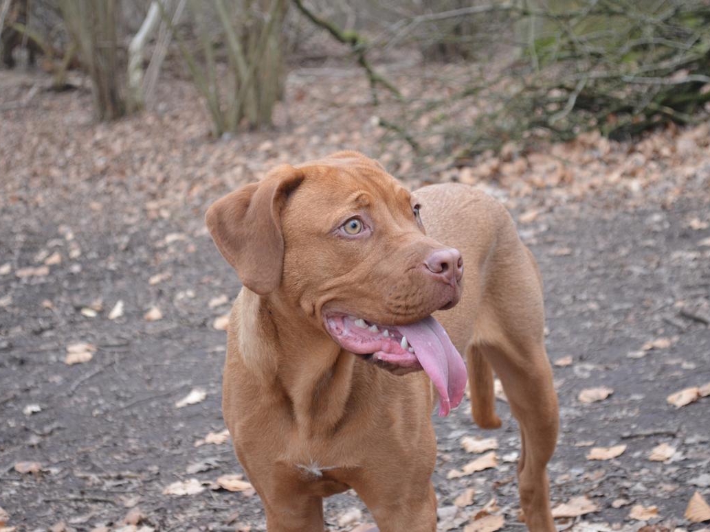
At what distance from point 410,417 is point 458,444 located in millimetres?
1964

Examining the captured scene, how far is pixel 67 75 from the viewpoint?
17.7 metres

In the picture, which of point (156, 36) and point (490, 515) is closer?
point (490, 515)

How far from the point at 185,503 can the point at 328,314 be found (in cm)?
205

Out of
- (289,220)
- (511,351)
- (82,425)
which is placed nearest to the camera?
(289,220)

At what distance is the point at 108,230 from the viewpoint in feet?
31.8

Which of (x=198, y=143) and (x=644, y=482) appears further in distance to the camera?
(x=198, y=143)

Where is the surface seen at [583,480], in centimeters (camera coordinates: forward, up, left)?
(430, -108, -115)

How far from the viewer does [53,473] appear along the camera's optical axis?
184 inches

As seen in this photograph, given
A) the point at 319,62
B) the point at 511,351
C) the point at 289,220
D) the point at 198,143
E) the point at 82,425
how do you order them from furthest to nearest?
the point at 319,62 → the point at 198,143 → the point at 82,425 → the point at 511,351 → the point at 289,220

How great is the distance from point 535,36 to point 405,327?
32.7ft

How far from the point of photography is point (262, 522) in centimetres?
418

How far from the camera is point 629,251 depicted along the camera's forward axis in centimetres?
727

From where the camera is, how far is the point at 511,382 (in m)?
3.83

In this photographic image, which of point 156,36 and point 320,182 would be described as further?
point 156,36

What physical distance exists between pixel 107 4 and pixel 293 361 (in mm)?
12090

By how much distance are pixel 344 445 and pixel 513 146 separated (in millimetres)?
7226

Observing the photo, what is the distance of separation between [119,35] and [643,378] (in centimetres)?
1516

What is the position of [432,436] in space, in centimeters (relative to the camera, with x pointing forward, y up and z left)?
(309, -62, -28)

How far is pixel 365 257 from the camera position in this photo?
8.91ft

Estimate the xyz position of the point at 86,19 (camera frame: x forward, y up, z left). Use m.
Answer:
(13.79, 4.00, 4.35)

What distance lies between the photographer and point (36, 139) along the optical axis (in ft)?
46.0

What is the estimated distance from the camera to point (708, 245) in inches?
276
